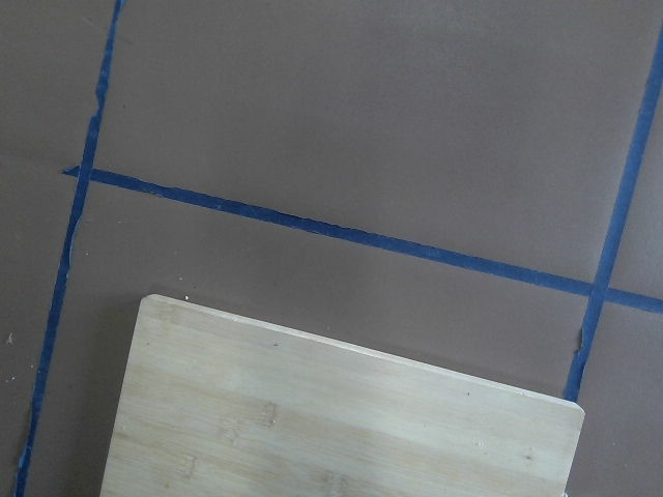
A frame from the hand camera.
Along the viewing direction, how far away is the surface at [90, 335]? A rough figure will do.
It's roughly 38 cm from the lens.
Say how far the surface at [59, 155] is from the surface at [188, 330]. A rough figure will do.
It's about 18 cm.
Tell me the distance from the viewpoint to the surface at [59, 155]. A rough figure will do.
Looks like 38 cm.
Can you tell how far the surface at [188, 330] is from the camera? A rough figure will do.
Looks like 36 cm.
